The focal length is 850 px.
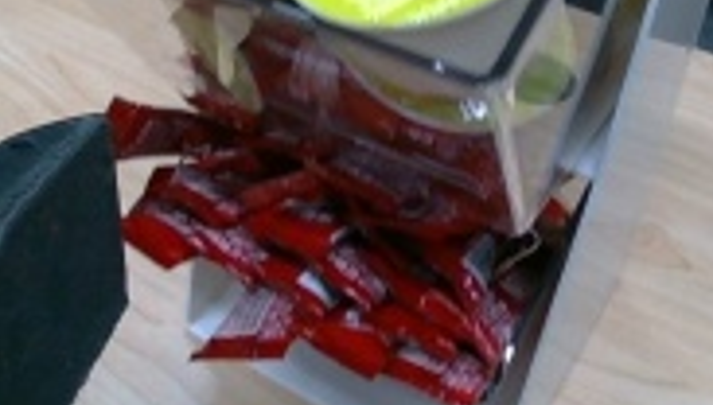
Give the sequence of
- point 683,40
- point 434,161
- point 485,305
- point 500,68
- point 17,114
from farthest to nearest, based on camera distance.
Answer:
1. point 17,114
2. point 683,40
3. point 485,305
4. point 434,161
5. point 500,68

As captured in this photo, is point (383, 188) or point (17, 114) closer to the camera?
point (383, 188)

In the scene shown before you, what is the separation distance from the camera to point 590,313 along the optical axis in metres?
0.32

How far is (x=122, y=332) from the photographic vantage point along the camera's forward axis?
34.4 centimetres

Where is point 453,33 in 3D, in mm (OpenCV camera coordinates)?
(15, -27, 132)

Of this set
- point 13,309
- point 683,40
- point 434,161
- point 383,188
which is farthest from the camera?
point 683,40

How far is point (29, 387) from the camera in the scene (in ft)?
0.26

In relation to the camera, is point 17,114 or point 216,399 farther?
point 17,114

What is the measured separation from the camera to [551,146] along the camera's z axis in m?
0.19

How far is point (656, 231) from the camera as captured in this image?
0.39 meters

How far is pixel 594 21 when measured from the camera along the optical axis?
176mm

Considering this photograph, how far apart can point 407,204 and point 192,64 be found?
0.07 metres

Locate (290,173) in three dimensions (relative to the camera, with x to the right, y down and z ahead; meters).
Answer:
(-0.018, -0.008, 0.231)

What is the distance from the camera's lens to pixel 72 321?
0.285 ft

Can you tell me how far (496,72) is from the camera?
0.436ft

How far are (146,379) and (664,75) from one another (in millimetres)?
217

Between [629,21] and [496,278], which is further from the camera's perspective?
[496,278]

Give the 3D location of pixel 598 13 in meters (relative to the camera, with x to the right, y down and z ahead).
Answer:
(0.052, -0.041, 0.177)

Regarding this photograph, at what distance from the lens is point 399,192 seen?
0.701 feet

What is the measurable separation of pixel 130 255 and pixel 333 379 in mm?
110

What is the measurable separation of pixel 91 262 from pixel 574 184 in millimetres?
169

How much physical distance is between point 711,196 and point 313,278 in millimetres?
244

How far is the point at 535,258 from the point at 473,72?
0.12 m
